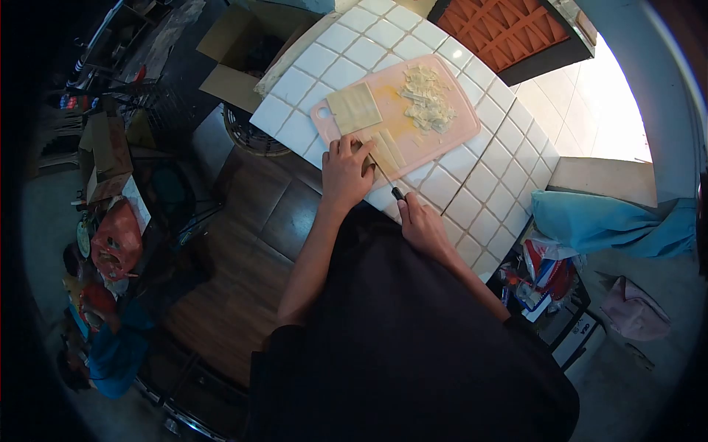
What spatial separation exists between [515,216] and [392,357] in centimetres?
48.5

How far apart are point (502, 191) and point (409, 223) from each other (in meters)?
0.305

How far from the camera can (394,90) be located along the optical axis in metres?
0.442

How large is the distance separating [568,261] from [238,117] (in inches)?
64.81

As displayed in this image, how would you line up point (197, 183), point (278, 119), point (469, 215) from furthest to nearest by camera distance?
point (197, 183)
point (469, 215)
point (278, 119)

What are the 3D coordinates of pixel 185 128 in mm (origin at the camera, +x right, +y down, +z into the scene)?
(-1486, -762, 1265)

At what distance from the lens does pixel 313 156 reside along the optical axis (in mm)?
470

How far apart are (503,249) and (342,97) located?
56.8cm

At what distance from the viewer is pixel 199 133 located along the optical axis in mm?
1267

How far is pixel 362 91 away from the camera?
436 mm

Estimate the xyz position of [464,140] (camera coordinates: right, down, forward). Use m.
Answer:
(0.227, -0.196, 0.481)

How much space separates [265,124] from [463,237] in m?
0.546

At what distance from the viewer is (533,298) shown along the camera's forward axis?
740 millimetres

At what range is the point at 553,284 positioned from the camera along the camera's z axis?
28.92 inches

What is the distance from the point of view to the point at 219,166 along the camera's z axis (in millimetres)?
1321

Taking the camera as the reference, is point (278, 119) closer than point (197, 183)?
Yes

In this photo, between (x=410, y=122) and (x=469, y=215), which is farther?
(x=469, y=215)

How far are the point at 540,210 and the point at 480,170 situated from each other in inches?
7.84

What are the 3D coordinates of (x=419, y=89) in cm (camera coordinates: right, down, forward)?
(11.4, -29.9, 44.0)

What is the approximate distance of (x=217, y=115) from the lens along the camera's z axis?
1.208m

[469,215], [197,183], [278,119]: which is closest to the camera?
[278,119]

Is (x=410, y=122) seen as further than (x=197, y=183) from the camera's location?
No

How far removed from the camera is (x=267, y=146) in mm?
910
